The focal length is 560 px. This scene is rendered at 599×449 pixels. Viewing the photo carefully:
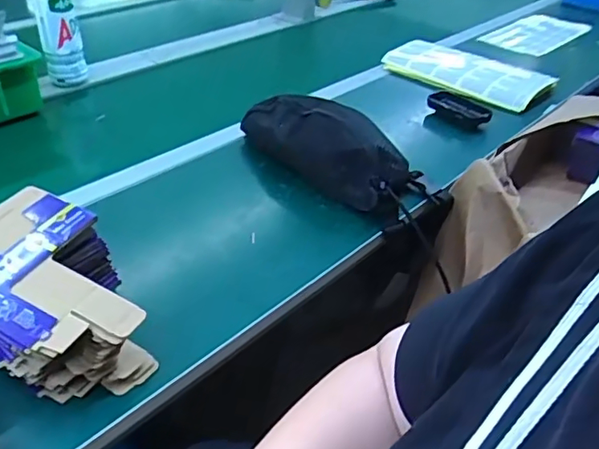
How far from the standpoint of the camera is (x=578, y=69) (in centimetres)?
114.3

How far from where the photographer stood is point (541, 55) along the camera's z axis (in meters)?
1.221

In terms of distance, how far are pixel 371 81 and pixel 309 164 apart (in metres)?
0.400

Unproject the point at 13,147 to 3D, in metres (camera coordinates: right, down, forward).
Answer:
(-0.468, -0.125, 0.919)

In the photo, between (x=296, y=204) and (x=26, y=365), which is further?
(x=296, y=204)

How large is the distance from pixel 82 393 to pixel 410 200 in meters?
0.445

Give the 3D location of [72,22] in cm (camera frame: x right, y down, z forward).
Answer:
(-38.7, -34.4, 95.8)

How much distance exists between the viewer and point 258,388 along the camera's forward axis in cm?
98.1

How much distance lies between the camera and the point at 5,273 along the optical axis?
0.494m

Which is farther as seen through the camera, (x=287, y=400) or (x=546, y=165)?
(x=287, y=400)

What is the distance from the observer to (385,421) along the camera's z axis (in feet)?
1.276

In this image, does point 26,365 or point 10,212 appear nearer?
point 26,365

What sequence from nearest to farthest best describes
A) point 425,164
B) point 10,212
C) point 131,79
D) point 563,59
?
1. point 10,212
2. point 425,164
3. point 131,79
4. point 563,59

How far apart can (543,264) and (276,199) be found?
518mm

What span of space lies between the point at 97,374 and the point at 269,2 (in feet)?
5.675

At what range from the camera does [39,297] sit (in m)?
0.474

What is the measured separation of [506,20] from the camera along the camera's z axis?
1465 millimetres

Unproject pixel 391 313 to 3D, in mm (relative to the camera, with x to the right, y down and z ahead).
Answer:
(158, 153, 968)

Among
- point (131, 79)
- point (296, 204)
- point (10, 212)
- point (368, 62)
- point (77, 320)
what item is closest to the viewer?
point (77, 320)

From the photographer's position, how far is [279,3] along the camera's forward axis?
2.024m

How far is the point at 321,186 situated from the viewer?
2.476 feet

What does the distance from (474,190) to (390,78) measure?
47.9cm

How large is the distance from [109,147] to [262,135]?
1.372ft
